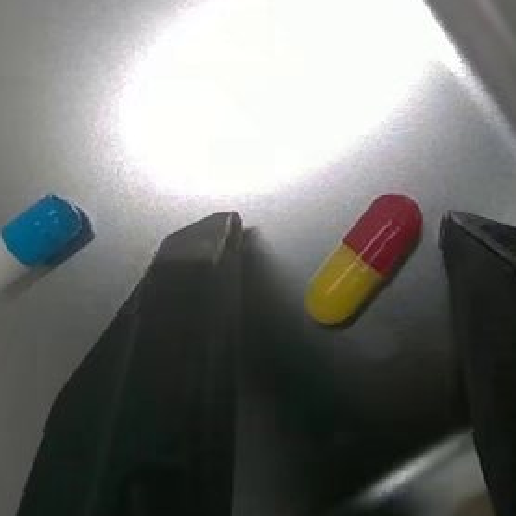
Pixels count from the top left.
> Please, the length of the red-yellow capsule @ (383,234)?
Around 0.9 inches long.
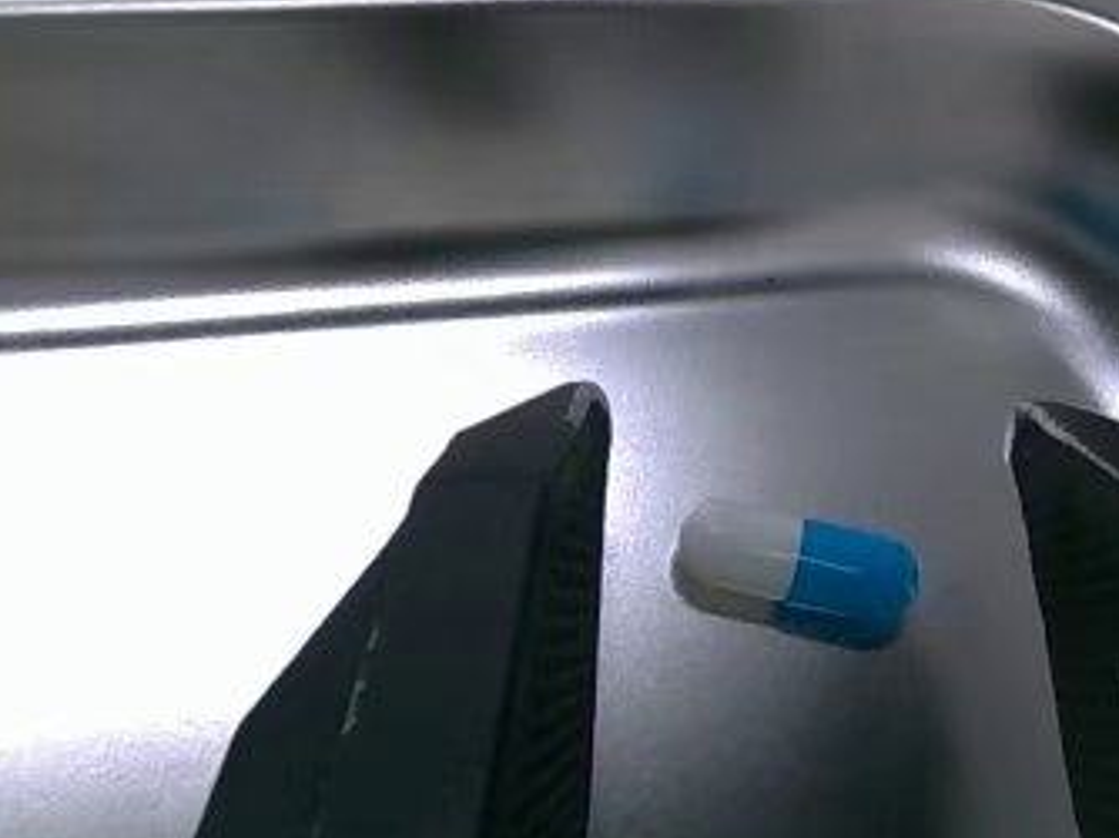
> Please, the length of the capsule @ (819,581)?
Around 0.8 inches long.
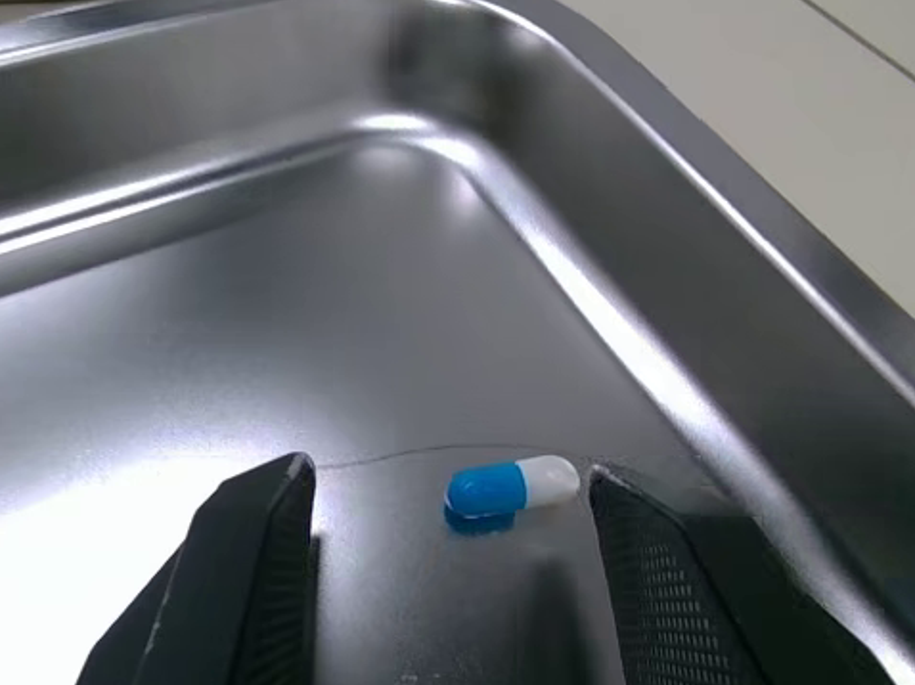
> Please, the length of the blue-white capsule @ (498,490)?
Around 0.8 inches long.
